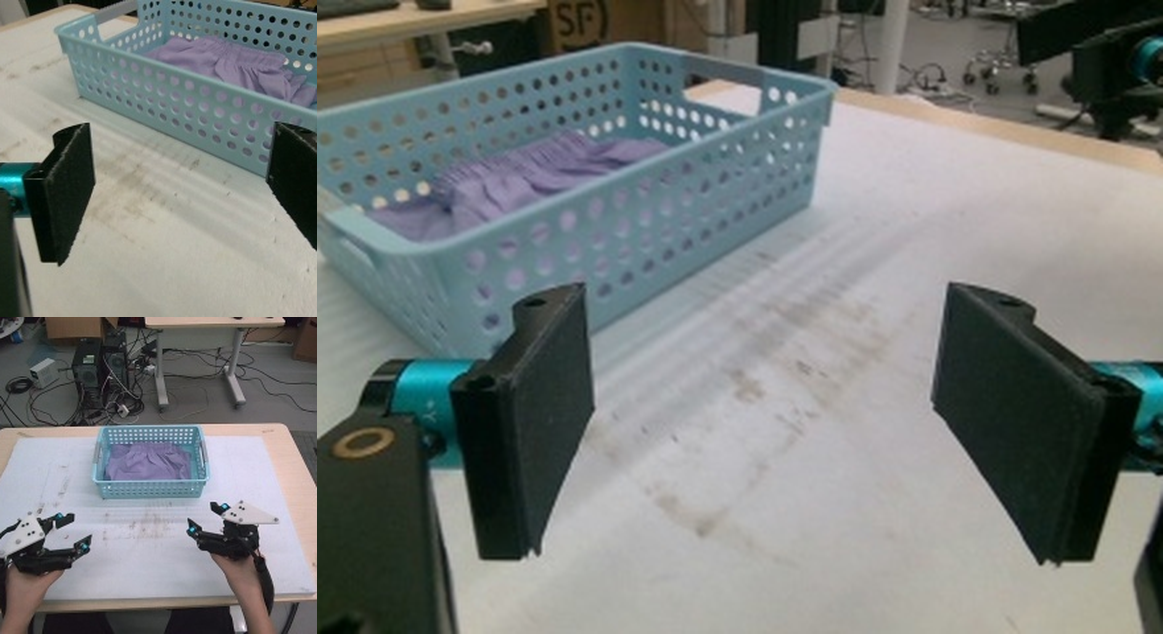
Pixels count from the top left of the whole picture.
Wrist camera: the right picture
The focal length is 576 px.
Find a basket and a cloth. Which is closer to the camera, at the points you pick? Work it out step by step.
Basket: at (656, 199), depth ≈ 28.9 cm
Cloth: at (511, 186), depth ≈ 37.7 cm
Compare the depths: 28.9 < 37.7
Closer: basket
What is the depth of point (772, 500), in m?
0.217
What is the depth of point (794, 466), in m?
0.230
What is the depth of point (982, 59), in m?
2.882
